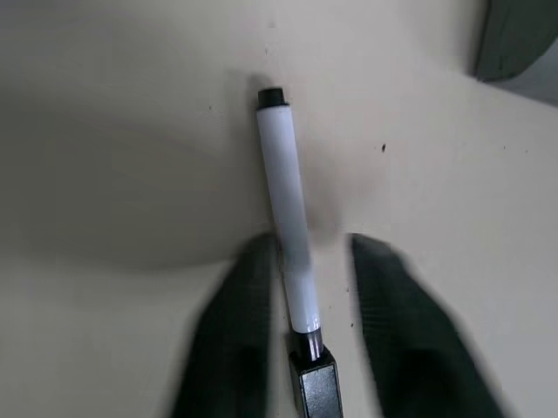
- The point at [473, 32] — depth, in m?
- 0.11 m
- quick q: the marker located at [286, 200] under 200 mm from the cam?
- yes
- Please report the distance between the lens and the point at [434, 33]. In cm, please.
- 11 cm
